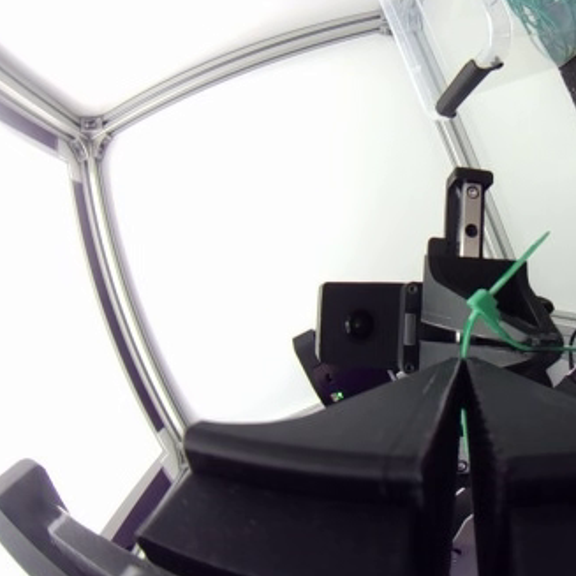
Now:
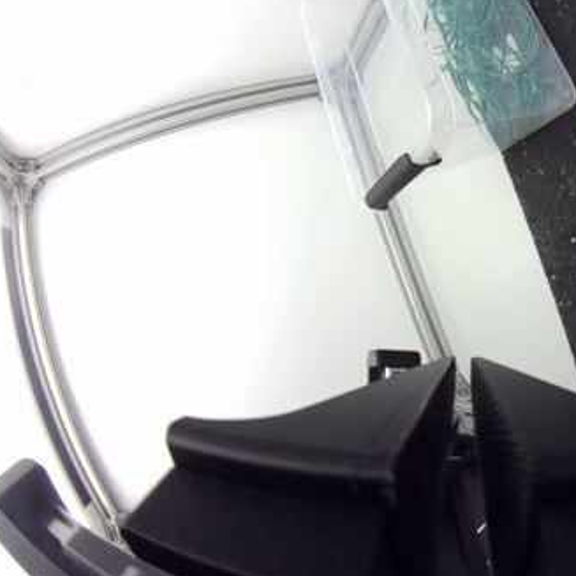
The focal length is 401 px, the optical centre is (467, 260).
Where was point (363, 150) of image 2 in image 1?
[431, 68]
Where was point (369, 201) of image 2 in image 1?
[439, 109]
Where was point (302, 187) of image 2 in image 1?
[371, 114]
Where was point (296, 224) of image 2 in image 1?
[368, 148]
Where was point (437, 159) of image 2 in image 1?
[499, 63]
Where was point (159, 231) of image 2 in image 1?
[234, 165]
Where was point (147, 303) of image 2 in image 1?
[224, 232]
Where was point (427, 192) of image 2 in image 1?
[492, 112]
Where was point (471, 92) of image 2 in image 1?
[526, 14]
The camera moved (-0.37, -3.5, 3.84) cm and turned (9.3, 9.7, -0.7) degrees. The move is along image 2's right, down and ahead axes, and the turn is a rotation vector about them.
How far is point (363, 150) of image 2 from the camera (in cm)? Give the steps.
Match in image 1: (431, 68)
Lens distortion: too large to triangulate
Depth ≈ 39.2 cm
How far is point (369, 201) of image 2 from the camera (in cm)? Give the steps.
Match in image 1: (439, 109)
Lens distortion: too large to triangulate
Depth ≈ 33.8 cm
